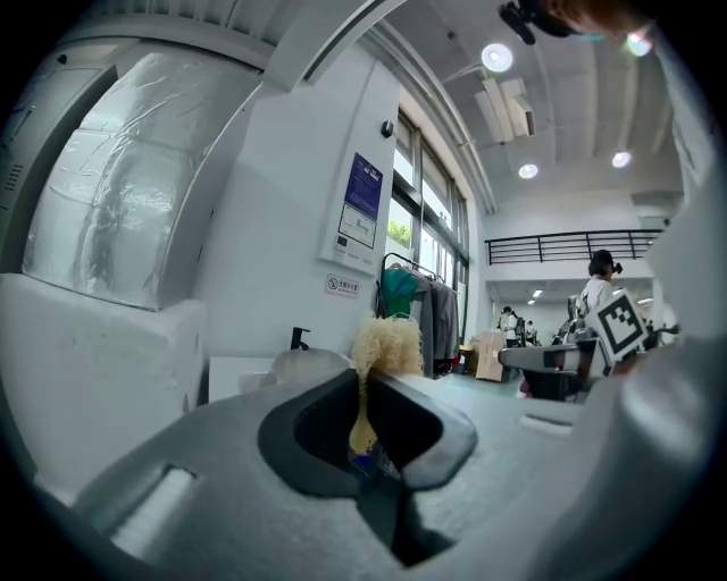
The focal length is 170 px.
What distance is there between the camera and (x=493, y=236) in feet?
17.521

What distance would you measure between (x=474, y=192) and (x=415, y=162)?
350.1 cm

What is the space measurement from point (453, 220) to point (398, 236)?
2.690 meters

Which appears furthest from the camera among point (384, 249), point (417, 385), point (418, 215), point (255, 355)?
point (418, 215)

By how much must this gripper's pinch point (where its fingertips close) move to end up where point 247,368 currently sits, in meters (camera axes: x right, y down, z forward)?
(-0.471, 0.274, 0.444)

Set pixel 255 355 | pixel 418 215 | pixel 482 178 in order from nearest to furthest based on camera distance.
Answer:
pixel 255 355 < pixel 418 215 < pixel 482 178

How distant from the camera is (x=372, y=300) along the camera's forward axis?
1.210 metres

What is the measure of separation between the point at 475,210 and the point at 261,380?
20.993ft

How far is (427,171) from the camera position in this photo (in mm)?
3142

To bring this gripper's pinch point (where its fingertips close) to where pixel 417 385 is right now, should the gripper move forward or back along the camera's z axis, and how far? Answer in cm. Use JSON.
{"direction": "back", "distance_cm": 2.9}

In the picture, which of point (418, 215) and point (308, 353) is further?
point (418, 215)

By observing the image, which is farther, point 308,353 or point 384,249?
point 384,249

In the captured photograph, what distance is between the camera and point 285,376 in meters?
0.584

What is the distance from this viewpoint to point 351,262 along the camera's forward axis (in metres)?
1.051

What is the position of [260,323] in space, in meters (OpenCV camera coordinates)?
(-0.481, 0.179, 0.706)

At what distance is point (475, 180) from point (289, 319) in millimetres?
6198

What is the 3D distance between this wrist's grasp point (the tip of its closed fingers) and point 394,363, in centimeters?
1.3

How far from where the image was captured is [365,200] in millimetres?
1143

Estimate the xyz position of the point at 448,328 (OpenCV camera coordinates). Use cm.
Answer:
(73.2, 38.5, 140.2)

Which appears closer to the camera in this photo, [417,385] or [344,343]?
[417,385]

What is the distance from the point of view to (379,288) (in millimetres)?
1204

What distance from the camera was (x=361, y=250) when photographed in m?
1.114

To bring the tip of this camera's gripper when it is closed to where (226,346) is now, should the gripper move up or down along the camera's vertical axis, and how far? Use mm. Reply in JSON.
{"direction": "down", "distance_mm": 210}

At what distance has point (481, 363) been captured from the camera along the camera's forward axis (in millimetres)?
3124

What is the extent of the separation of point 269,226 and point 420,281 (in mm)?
1043

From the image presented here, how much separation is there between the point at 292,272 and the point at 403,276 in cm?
80.3

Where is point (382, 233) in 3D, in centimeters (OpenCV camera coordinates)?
(12.9, -39.7, 126.6)
